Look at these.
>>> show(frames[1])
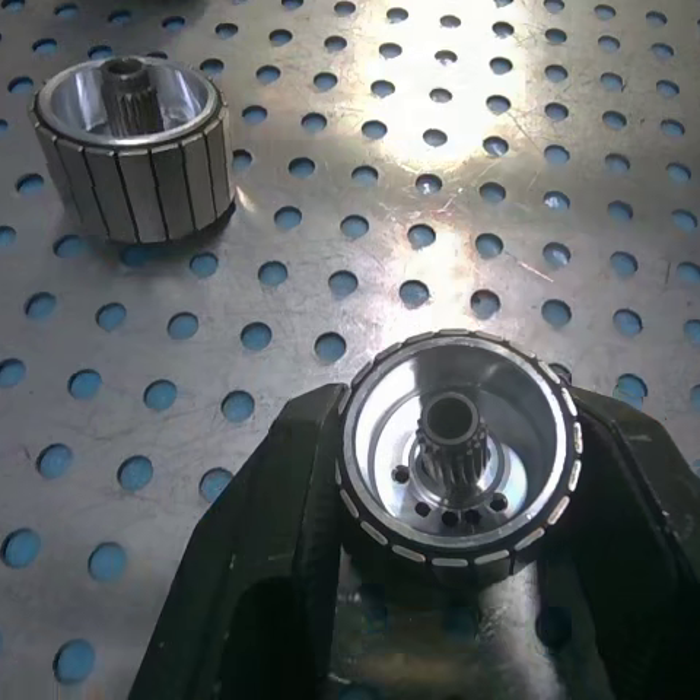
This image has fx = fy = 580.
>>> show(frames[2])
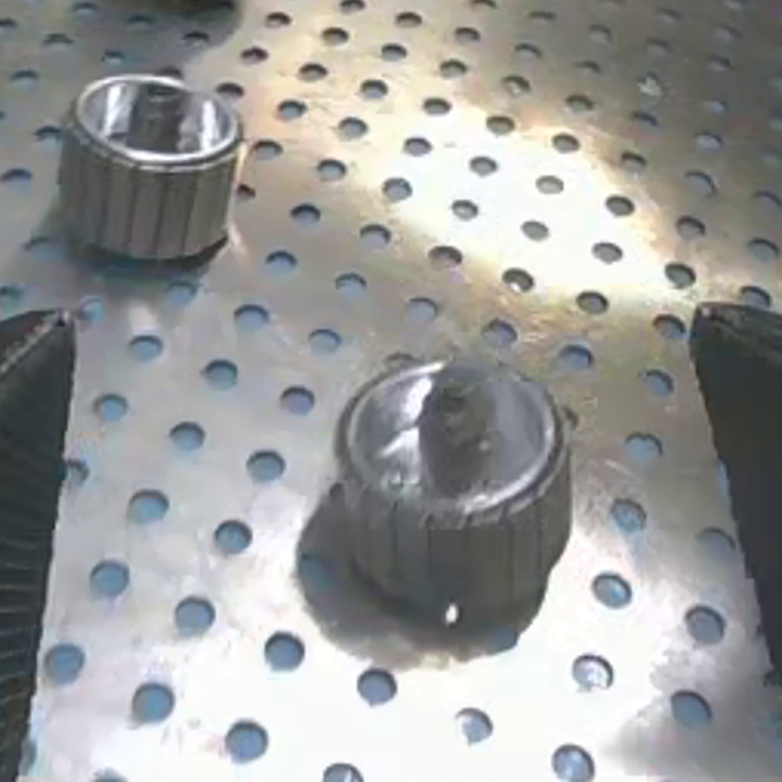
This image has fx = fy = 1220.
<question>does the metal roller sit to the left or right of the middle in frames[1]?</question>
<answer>left</answer>
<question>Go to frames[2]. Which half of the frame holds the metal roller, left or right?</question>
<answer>left</answer>
